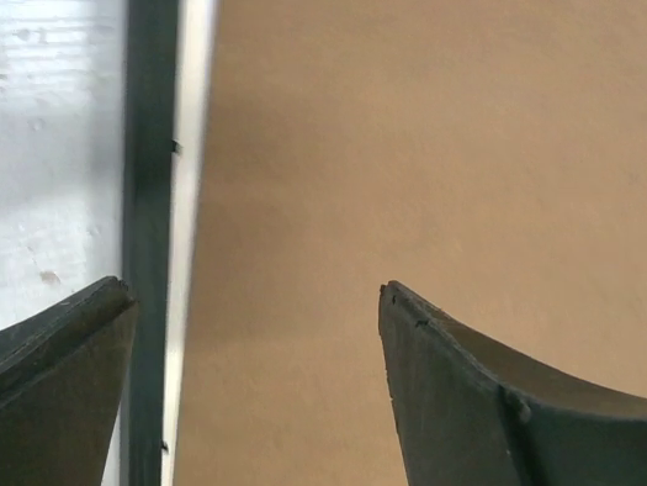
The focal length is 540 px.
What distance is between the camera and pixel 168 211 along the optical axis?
201 mm

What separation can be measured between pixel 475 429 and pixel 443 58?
197mm

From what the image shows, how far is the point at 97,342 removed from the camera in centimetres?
11.6

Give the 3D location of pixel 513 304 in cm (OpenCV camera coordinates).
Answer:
(10.0, 3.2, 29.6)

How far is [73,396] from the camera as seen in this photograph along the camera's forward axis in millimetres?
103

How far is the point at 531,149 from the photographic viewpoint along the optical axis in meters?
0.276

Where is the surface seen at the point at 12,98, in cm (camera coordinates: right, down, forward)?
(-10.0, -4.7, 16.0)

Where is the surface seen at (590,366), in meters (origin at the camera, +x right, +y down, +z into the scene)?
(0.153, 0.071, 0.324)

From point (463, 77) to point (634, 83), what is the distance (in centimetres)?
10.2

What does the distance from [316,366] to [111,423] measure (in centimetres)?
14.3

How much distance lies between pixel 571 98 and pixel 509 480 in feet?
0.823

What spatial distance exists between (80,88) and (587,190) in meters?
0.254

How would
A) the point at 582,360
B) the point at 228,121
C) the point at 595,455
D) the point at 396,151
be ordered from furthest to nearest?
the point at 582,360 > the point at 396,151 > the point at 228,121 > the point at 595,455

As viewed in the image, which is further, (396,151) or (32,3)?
(396,151)

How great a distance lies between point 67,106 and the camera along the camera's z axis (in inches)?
6.73

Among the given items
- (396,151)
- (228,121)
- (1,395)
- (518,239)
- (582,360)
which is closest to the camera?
(1,395)

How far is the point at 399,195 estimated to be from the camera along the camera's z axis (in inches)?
9.96

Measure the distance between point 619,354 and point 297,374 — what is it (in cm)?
19.7

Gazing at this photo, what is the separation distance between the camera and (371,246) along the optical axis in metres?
0.254

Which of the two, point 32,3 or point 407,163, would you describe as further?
point 407,163

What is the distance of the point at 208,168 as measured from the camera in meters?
0.207

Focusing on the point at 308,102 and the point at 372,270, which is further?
the point at 372,270

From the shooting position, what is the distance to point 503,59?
0.255 m
